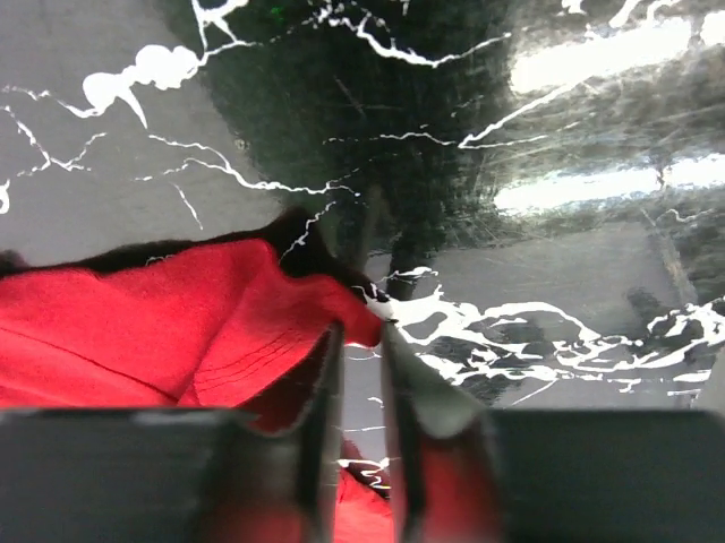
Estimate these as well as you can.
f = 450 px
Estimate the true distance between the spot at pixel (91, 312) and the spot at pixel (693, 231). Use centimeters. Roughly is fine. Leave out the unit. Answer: 18
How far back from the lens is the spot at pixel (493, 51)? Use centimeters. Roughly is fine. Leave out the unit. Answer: 8
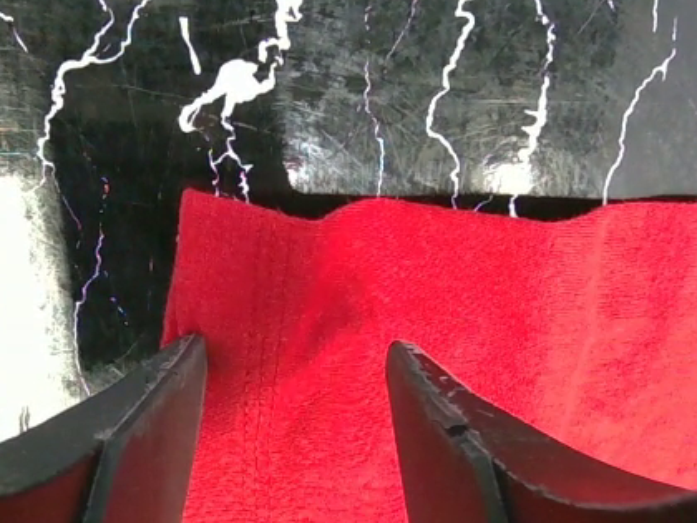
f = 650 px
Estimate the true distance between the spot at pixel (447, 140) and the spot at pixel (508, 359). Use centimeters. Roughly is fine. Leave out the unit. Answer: 6
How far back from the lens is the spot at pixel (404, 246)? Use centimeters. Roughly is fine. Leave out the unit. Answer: 16
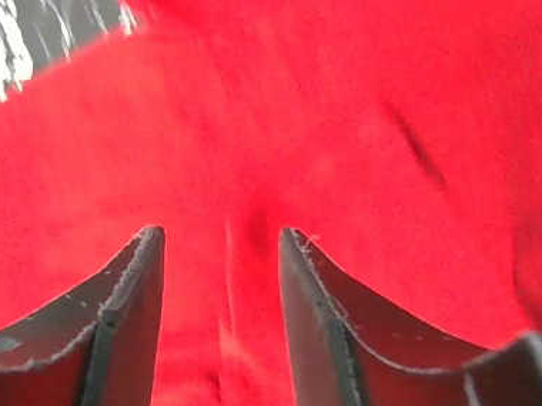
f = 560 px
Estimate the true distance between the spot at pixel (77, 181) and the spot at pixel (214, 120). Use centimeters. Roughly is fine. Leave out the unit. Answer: 15
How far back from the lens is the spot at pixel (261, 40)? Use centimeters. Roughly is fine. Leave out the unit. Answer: 35
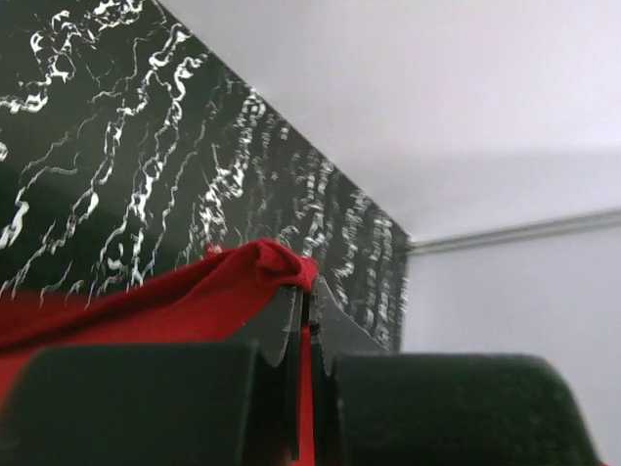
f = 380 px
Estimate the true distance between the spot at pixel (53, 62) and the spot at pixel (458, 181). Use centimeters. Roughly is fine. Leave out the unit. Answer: 74
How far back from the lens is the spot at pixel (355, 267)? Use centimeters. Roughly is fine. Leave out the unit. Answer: 85
